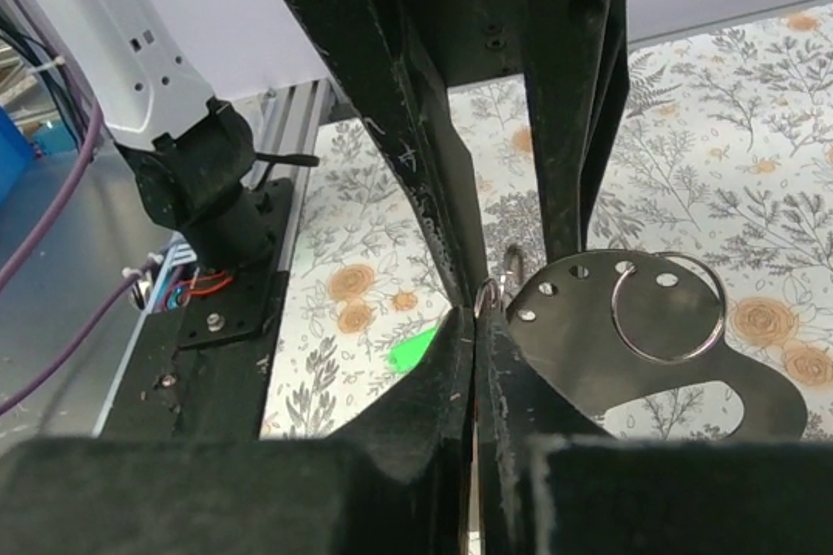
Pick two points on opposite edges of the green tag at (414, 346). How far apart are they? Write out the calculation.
True size ~ 3.8 cm
Edge pixels: (394, 367), (433, 328)
Size in pixels = sqrt((433 - 394)**2 + (367 - 328)**2) = 55 px
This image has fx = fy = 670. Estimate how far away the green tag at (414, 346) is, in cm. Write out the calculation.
Depth = focal length * true size / size in pixels = 670 * 3.8 / 55 = 46.3 cm
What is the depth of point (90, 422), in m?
0.482
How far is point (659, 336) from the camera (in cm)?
14.4
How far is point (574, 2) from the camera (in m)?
0.141
